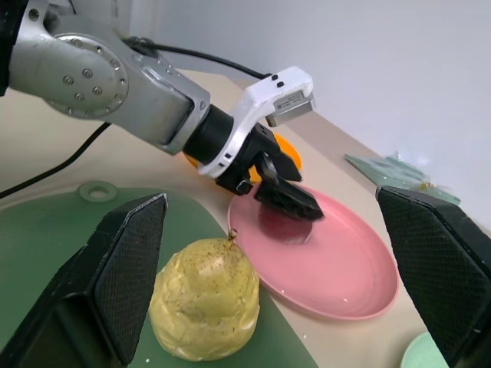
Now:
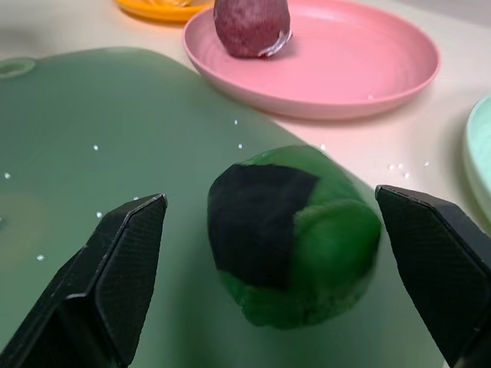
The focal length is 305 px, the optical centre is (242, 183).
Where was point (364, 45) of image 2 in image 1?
[351, 246]
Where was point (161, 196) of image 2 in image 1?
on the gripper
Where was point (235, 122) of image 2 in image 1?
hidden
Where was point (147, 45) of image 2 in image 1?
[195, 195]
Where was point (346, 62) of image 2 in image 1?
[335, 258]
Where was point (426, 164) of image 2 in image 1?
out of view
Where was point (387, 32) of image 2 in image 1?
[369, 242]
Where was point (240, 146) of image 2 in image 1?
hidden
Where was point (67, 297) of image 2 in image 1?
on the gripper
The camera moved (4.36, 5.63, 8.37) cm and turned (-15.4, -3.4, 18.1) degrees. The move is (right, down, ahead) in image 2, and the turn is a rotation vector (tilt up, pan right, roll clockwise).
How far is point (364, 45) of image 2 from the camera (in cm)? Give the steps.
Match in image 1: (351, 246)
Lens distortion: small
With the camera's turn undone = (351, 246) rotated by (15.4, 3.4, -18.1) degrees = (373, 124)
Disparity in y = 124 - 45 = 79 px
Pixels from centre = 124 - 183 = -59 px
Depth = (focal length * move down - pixels from centre * move ahead) / disparity = (305 * 5.63 - (-59) * 8.37) / 79 = (1717.15 - (-493.83)) / 79 = 2210.98 / 79 = 28.0 cm
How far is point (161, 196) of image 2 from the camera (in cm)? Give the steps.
Match in image 1: it moves with the camera, so can't triangulate
Depth: about 9.8 cm
